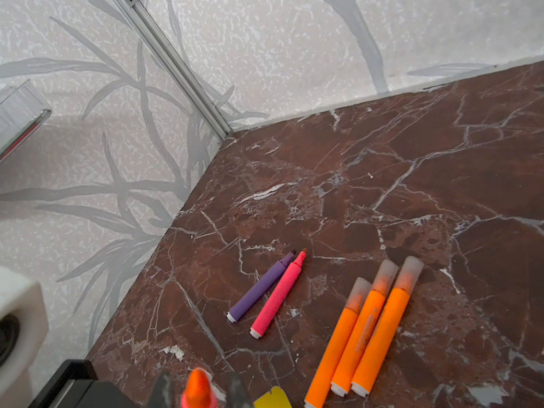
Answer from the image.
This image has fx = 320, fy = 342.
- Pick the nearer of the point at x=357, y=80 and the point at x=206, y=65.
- The point at x=357, y=80
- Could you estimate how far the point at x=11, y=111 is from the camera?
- 40.0 centimetres
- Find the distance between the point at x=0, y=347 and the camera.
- 7.8 centimetres
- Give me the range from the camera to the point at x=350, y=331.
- 34.0 centimetres
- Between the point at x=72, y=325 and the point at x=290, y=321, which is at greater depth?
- The point at x=72, y=325
